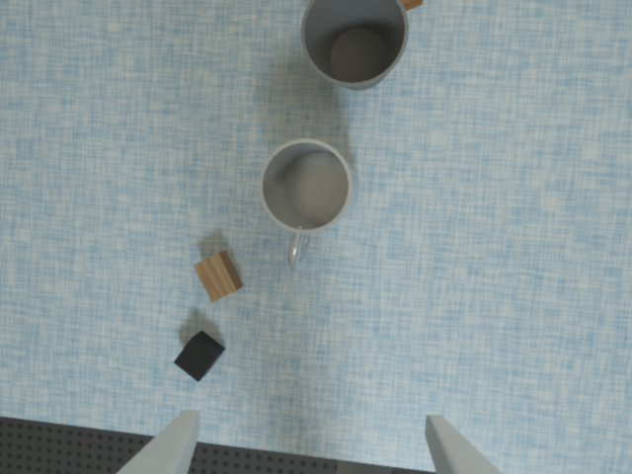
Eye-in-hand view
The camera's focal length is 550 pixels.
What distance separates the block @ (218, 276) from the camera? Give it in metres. 0.523
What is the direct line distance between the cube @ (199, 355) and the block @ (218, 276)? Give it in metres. 0.079
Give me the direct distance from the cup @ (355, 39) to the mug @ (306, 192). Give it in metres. 0.148
